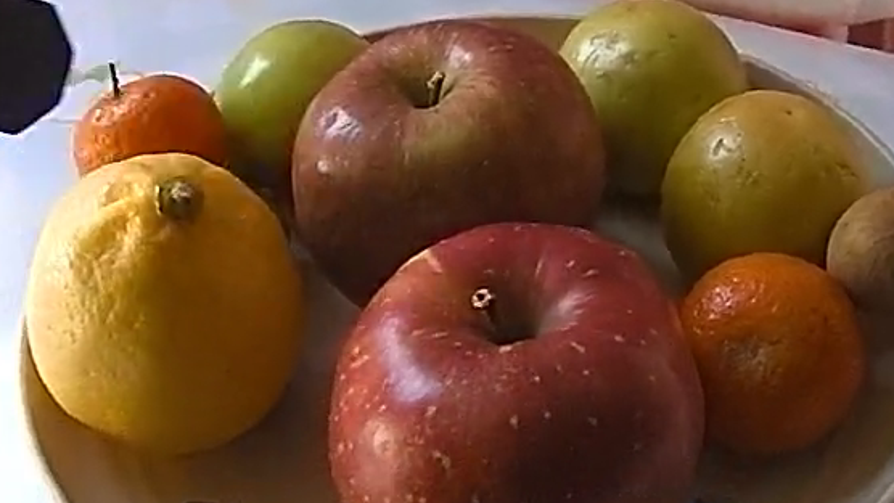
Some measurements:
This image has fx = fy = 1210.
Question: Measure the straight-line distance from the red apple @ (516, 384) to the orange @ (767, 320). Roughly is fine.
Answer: The distance from the red apple @ (516, 384) to the orange @ (767, 320) is 62 millimetres.

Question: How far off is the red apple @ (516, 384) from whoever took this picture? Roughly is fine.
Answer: The camera sees the red apple @ (516, 384) at a depth of 174 millimetres.

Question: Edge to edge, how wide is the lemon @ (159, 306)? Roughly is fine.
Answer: The breadth of the lemon @ (159, 306) is about 52 millimetres.

